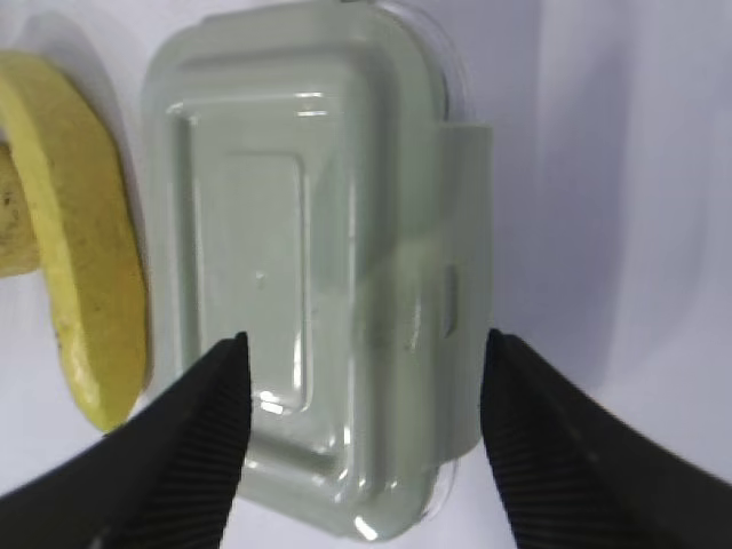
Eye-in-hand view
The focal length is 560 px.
In the wrist camera view, aligning the jaws with the banana seen at x=62, y=148 takes a move of 12.5 cm to the left and 1.5 cm up.
Only counting the approach direction, the banana seen at x=62, y=148 is forward of the fingertip plane by 14.1 cm.
